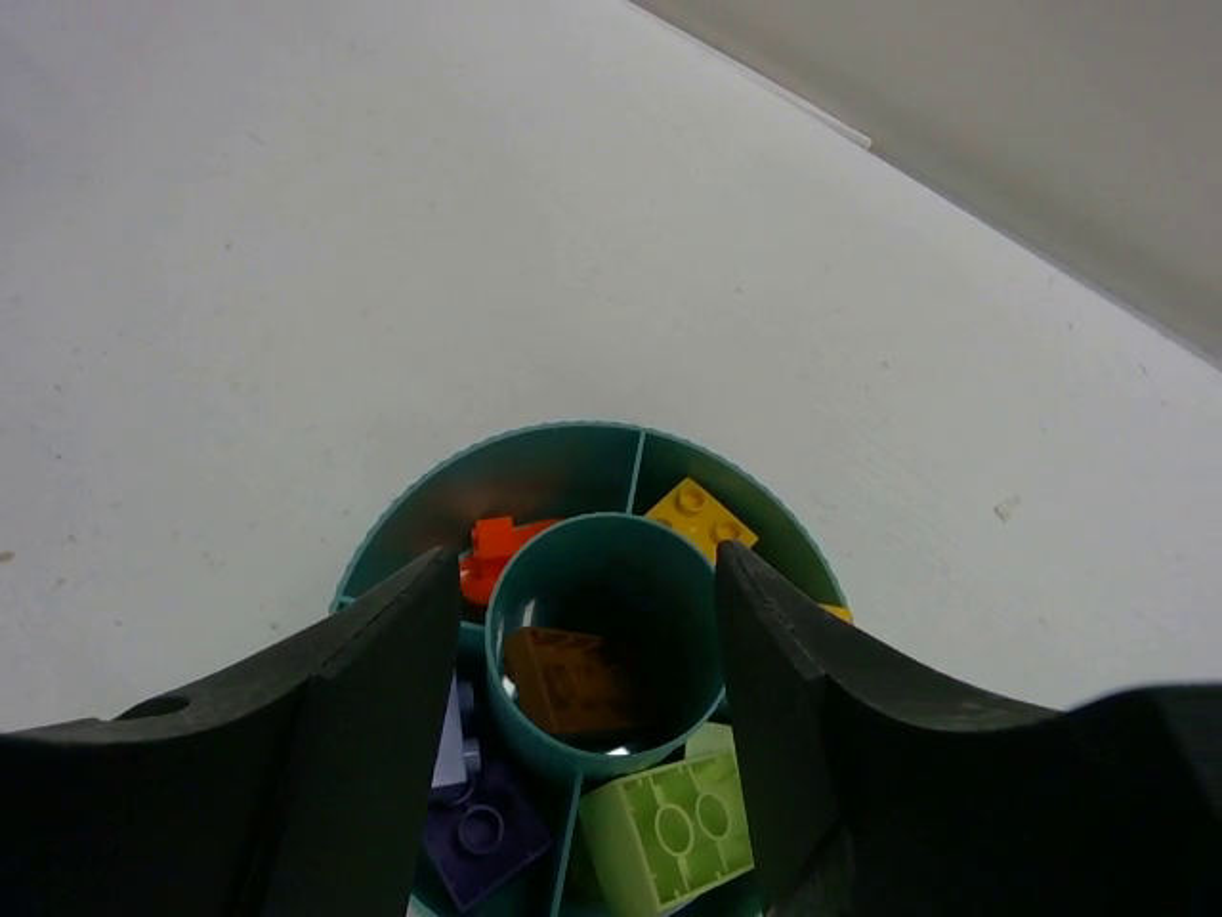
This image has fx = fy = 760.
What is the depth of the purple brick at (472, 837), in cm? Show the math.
Actual size: about 3.1 cm
Opposite edges: (434, 867), (525, 798)
Size in pixels = sqrt((525 - 434)^2 + (867 - 798)^2) = 114 px
Distance = focal length * actual size / size in pixels = 760 * 3.1 / 114 = 20.7 cm
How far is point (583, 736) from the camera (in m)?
0.228
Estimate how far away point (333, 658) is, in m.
0.090
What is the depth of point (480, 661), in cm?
21.4
